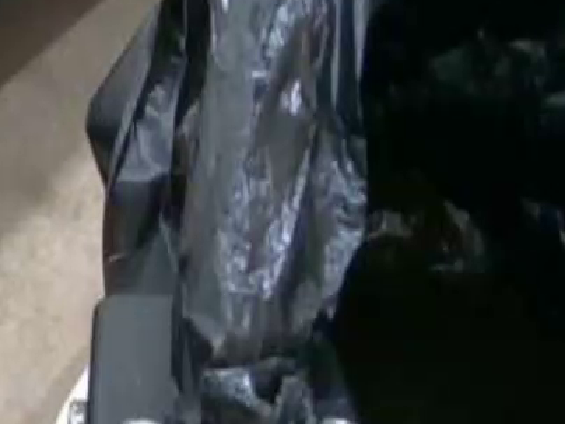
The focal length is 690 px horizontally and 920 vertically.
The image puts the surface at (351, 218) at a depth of 12.0 centimetres.
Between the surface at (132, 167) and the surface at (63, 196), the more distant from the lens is the surface at (63, 196).
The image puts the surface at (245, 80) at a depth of 11.5 centimetres.
